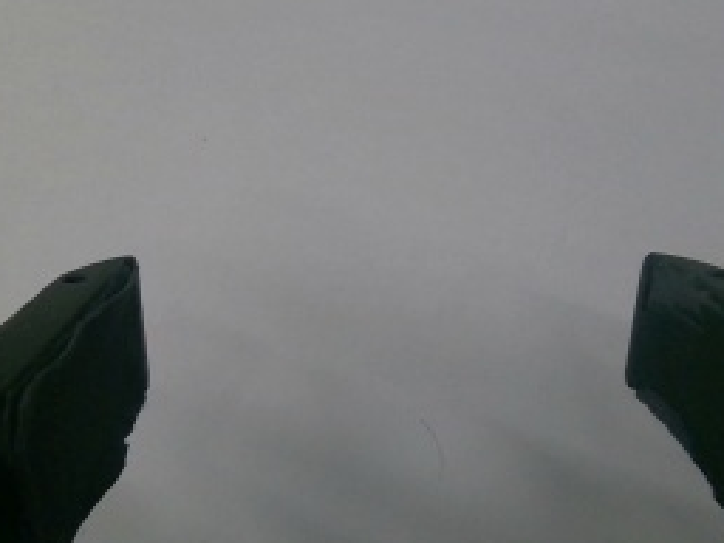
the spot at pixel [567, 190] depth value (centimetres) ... 16
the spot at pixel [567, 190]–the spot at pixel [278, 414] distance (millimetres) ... 90
